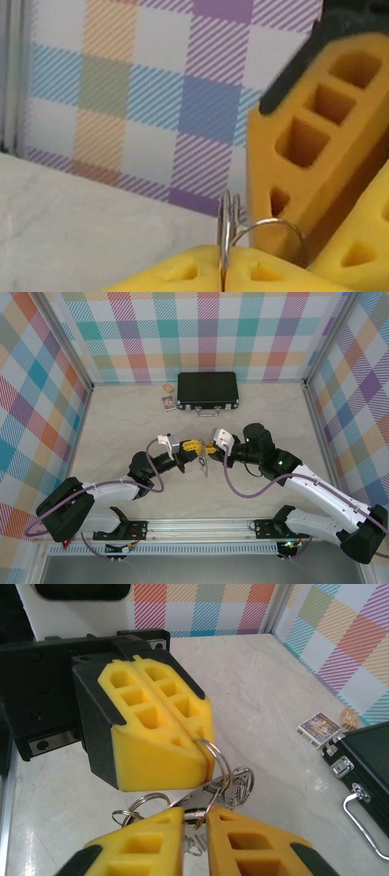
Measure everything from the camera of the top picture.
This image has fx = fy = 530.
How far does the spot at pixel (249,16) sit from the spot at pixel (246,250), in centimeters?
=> I get 65.2 centimeters.
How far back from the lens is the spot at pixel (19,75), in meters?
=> I'd estimate 0.857 meters.
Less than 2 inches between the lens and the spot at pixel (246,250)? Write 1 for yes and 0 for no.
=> 0
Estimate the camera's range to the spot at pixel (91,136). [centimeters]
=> Depth: 85.6 centimeters.
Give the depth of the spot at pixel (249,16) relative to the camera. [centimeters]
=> 70.8 centimeters, roughly.
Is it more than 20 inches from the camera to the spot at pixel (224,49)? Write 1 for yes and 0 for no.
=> 1
